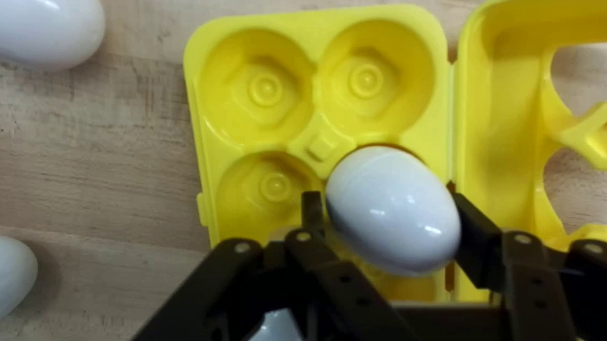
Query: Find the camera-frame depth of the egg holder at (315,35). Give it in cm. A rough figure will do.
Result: 15
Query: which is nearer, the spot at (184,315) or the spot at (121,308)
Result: spot at (184,315)
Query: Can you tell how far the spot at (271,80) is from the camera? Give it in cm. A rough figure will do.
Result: 18
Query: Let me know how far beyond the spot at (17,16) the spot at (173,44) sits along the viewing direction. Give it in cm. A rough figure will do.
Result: 4
